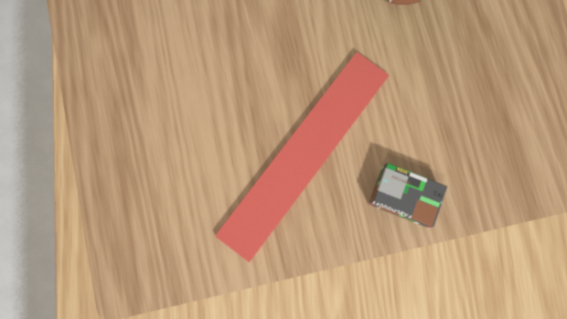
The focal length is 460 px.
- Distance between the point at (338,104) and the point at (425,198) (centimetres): 10.2
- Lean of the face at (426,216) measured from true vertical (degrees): 90
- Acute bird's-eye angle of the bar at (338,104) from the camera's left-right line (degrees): 53
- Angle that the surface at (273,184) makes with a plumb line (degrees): 90
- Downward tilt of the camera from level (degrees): 81
